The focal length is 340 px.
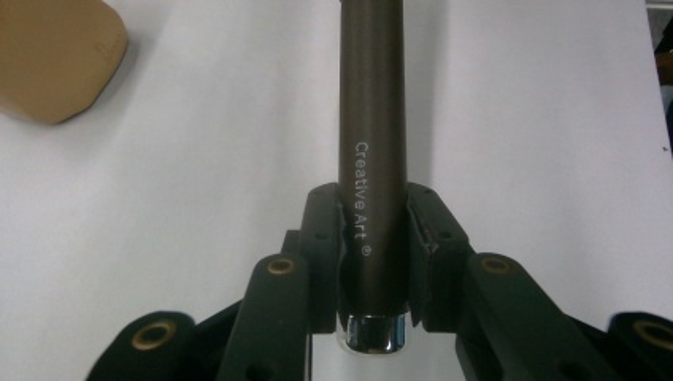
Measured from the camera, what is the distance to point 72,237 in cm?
15.6

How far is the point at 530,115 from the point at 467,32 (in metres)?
0.06

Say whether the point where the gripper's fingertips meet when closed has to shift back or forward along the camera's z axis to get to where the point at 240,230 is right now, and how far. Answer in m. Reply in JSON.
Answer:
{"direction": "forward", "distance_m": 0.038}

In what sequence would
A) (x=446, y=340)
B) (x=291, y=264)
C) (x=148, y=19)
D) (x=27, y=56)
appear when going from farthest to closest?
(x=148, y=19), (x=27, y=56), (x=446, y=340), (x=291, y=264)

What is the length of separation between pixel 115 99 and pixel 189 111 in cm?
4.6

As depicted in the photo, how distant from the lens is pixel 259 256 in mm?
145

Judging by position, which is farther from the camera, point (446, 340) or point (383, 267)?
point (446, 340)

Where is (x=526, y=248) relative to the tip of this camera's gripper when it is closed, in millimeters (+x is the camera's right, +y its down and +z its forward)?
(66, 17, 25)

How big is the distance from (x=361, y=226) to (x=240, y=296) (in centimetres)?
8.3

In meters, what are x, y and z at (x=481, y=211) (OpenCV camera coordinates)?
(0.062, 0.009, 0.145)

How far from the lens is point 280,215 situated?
15.2cm

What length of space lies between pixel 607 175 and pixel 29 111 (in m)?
0.27

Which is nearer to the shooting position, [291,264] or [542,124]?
[291,264]

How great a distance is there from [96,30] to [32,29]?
30 mm

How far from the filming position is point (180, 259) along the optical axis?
0.485 ft

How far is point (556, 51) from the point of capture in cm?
17.6

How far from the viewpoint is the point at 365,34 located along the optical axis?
0.283ft

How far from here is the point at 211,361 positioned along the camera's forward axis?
0.06 meters

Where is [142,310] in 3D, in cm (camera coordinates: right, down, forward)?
(-8.0, 4.9, 14.1)

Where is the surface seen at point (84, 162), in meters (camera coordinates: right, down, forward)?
(-0.127, -0.014, 0.173)

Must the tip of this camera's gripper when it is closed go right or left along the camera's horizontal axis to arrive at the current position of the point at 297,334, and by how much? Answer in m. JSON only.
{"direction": "left", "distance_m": 0.017}

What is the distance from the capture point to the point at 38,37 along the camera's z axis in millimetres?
151

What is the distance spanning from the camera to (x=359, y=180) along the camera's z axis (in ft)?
0.26

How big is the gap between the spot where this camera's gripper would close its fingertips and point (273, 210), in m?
0.06

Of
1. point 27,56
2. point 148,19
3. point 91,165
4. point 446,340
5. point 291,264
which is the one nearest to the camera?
point 291,264

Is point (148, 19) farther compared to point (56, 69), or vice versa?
point (148, 19)

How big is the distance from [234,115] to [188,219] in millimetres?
58
